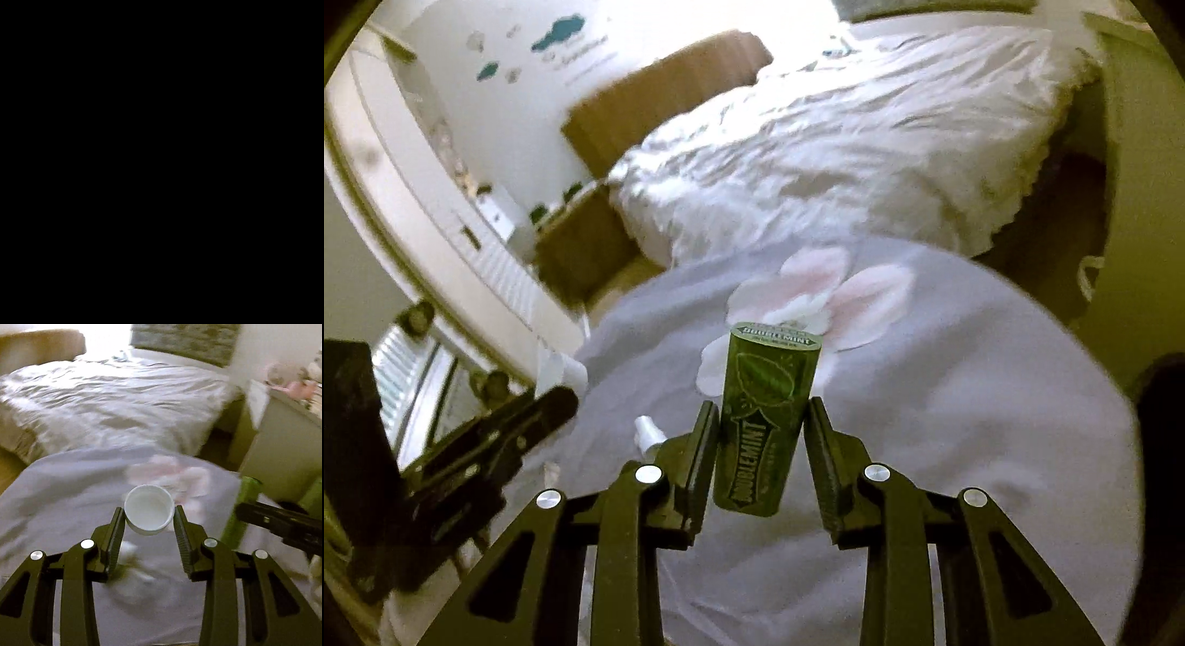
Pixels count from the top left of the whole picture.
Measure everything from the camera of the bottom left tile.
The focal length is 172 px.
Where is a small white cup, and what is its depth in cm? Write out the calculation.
Location: (149, 512)
Endpoints: (145, 535), (152, 485)
Size in the image = sqrt((152 - 145)^2 + (535 - 485)^2) = 50 px
Physical size: about 3.8 cm
Depth = focal length * physical size / size in the image = 172 * 3.8 / 50 = 13.1 cm
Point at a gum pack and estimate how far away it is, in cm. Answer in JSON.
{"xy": [234, 527], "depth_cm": 16.2}
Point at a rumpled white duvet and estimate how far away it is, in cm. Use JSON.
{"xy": [103, 406], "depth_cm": 67.7}
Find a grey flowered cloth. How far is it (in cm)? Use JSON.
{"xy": [47, 520], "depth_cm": 20.6}
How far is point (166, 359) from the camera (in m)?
1.610
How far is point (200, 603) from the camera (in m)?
0.152
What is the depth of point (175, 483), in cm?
29.7
